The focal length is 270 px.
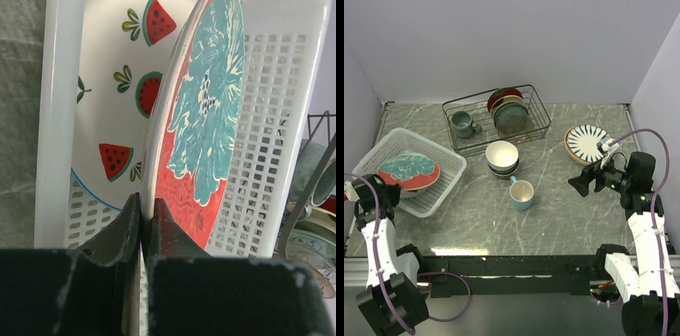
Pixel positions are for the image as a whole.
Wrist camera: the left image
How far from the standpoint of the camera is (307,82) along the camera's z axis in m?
0.270

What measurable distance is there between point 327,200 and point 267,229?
29.0 cm

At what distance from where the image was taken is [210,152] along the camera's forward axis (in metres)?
0.265

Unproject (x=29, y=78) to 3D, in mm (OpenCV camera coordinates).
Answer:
(-96, -62, 187)

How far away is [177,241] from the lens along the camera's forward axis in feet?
0.279

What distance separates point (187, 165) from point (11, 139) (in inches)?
5.03

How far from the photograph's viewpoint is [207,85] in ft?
0.692

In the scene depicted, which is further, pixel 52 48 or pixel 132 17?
pixel 132 17

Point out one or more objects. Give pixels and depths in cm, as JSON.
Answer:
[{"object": "bin", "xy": [275, 140], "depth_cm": 28.9}, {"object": "watermelon-patterned dish", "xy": [110, 91], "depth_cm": 21.4}]

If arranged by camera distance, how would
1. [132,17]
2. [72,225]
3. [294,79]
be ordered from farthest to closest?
[294,79] > [72,225] > [132,17]

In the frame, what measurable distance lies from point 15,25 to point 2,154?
86mm

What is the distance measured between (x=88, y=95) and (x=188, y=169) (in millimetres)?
94

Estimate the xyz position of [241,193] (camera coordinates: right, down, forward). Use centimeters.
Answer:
(8.2, 2.8, 30.8)

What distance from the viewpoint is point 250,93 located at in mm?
297

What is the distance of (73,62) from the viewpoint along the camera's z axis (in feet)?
0.339

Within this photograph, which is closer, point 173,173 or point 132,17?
point 173,173

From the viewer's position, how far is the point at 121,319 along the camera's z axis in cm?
6.9

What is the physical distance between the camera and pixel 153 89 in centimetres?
24.3
